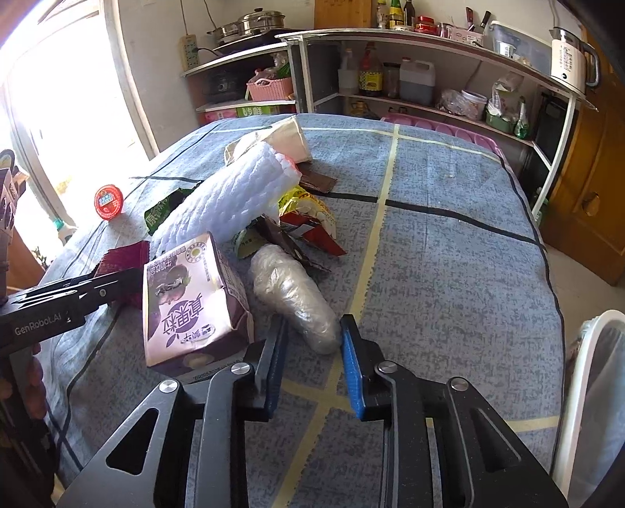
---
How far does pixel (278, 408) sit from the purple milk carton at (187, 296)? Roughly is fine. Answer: about 7 cm
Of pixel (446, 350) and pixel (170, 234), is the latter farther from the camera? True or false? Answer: true
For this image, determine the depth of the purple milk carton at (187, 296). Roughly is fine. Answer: about 11 cm
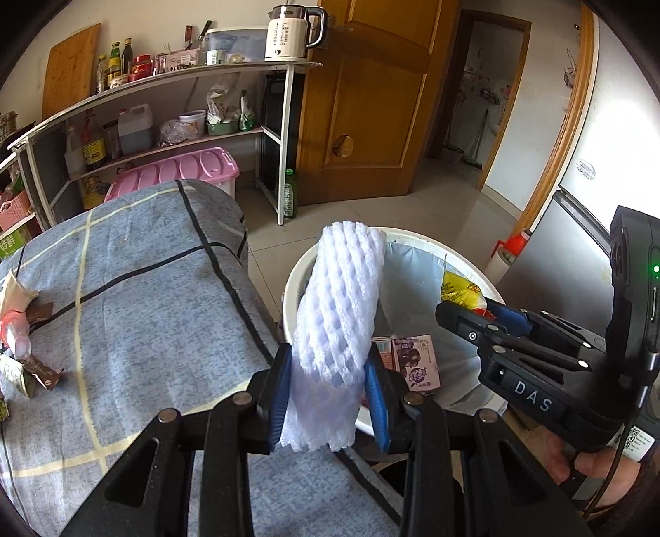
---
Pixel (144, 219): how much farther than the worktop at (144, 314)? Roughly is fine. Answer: about 8 cm
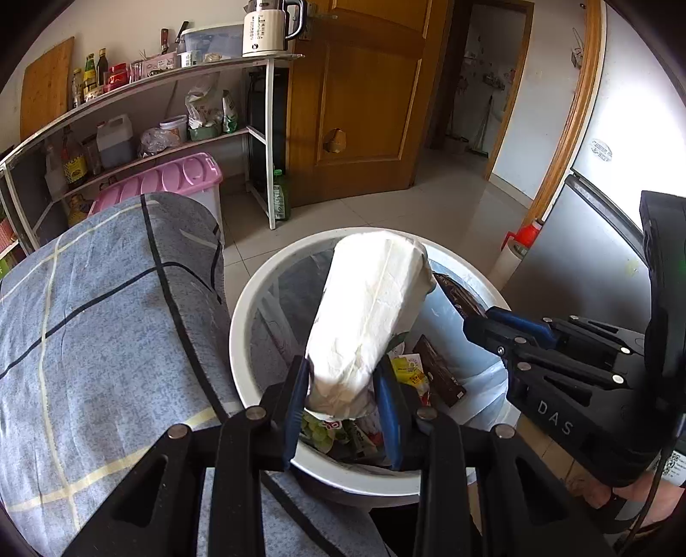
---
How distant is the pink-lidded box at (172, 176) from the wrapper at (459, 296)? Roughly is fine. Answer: about 99 cm
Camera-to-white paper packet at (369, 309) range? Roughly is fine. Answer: about 10 cm
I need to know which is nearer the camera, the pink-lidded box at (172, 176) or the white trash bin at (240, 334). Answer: the white trash bin
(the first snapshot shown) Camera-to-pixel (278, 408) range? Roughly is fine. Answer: about 10 cm
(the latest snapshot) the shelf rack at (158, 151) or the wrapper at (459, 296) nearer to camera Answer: the wrapper
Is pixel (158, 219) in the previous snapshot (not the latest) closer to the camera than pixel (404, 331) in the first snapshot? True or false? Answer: false
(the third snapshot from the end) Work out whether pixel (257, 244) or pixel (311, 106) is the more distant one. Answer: pixel (311, 106)
